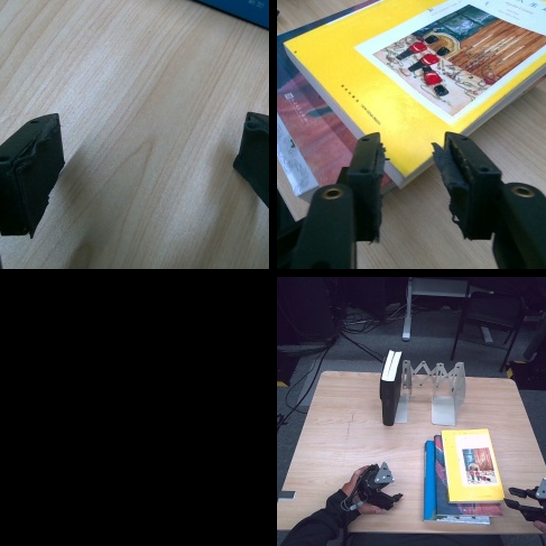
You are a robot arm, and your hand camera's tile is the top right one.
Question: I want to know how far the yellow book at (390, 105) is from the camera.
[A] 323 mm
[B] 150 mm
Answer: B

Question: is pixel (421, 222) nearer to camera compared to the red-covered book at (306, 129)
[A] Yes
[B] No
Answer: B

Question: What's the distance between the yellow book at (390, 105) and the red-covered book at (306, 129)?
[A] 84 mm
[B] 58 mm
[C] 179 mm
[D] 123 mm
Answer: B

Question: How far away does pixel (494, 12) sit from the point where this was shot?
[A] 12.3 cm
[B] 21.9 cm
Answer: B

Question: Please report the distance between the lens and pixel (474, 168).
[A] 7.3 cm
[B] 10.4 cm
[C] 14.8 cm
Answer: A

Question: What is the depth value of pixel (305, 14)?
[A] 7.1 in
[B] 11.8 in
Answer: B

